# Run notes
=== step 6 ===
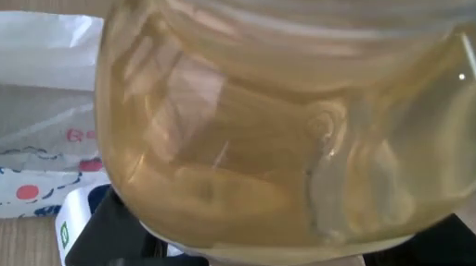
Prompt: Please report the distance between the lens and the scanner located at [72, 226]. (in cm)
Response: Somewhere near 23.7 cm.

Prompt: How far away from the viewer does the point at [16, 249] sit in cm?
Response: Around 24.9 cm.

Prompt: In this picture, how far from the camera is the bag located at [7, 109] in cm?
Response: 32.1 cm or so.

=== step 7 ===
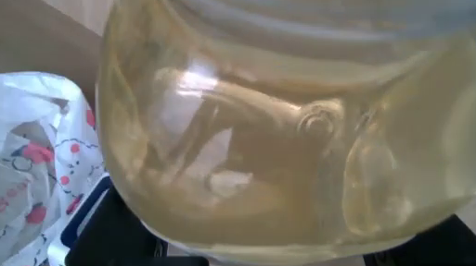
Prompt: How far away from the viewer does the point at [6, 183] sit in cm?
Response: Close to 39.6 cm.

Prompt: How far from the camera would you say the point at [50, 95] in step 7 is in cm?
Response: I'd say 42.5 cm.

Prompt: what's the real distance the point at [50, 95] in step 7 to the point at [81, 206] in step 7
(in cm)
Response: Close to 18.1 cm.

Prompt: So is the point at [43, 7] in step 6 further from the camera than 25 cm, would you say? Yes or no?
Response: yes

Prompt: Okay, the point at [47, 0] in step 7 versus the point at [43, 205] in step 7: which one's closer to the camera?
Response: That would be the point at [43, 205] in step 7.

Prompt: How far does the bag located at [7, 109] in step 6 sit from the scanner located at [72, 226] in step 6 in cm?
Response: My estimate is 17.9 cm.

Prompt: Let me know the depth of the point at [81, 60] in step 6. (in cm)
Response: Somewhere near 37.4 cm.

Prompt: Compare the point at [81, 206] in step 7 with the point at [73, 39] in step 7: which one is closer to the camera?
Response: It looks like the point at [81, 206] in step 7 is nearer.

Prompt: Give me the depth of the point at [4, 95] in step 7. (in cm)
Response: Approximately 39.7 cm.

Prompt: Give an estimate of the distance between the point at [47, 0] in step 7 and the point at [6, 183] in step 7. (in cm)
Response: 43.0 cm or so.

